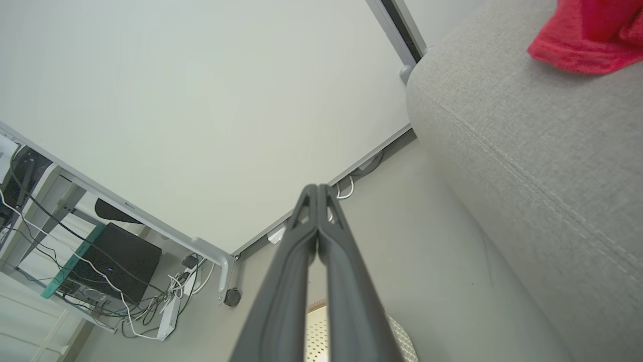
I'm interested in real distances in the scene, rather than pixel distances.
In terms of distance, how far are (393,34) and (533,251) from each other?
62.4cm

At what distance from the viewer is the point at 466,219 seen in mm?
549

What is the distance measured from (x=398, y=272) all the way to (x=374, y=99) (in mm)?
483

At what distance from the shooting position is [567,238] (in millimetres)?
162

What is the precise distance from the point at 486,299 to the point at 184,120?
2.746 ft

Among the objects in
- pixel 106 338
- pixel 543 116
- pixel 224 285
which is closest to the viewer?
pixel 543 116

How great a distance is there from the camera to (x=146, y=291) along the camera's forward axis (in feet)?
5.43

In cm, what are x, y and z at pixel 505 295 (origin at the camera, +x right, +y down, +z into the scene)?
(32.8, 21.0, 41.8)

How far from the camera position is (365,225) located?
29.38 inches

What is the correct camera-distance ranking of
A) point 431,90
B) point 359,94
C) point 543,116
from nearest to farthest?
point 543,116
point 431,90
point 359,94

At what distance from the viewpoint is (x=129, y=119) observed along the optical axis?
0.68 metres

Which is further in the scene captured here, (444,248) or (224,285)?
(224,285)

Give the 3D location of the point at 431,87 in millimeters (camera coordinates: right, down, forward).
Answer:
(164, -132, 356)

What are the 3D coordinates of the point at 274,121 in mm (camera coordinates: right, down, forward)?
(-136, -166, 733)

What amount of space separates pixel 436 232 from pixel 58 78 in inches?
40.54

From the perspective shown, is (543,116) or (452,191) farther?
(452,191)

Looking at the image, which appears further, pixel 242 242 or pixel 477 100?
pixel 242 242

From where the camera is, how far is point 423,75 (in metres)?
0.39

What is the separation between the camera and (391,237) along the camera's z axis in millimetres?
655

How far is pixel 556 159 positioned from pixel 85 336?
2.94 meters

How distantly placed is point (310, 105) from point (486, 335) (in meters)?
0.65

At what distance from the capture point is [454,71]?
321 mm

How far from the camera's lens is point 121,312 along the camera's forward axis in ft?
5.11
